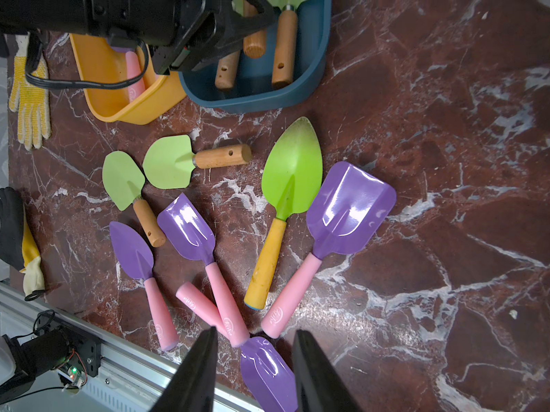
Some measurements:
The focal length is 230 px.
- From the camera's point of view, is pixel column 57, row 128 or the purple blade near column 267, row 378 farther away? Reply in plain English.
- Given the purple blade near column 267, row 378 and pixel column 57, row 128, the farther one from the lens is pixel column 57, row 128.
- What's the camera depth reading for pixel column 208, row 120? Reply in plain English.
- The camera sees pixel column 208, row 120 at a depth of 32 cm.
- From where this photo was taken, how far away is pixel column 409, row 282? Reply in plain English.
- The estimated depth of pixel column 409, row 282 from the camera is 25 cm.
- Along the viewing direction, how far away is pixel column 277, row 200? Reply in plain English.
- By my estimate, pixel column 277, row 200 is 29 cm from the camera.
- What's the distance from my viewpoint to pixel column 291, row 192? Reply in plain English.
- The depth at pixel column 291, row 192 is 28 cm.
- Give me the range from the camera to pixel column 509, row 206. Reply in plain English.
- Measured from the camera, pixel column 509, row 206 is 23 cm away.
- Distance of pixel column 277, row 200 relative to the purple blade near column 267, row 378? Reply in plain English.
- Between the purple blade near column 267, row 378 and pixel column 277, row 200, the distance is 21 cm.
- Tell me how far it is between pixel column 509, row 206 and pixel column 57, row 128. Reply in plain English.
- The actual distance between pixel column 509, row 206 and pixel column 57, row 128 is close to 70 cm.
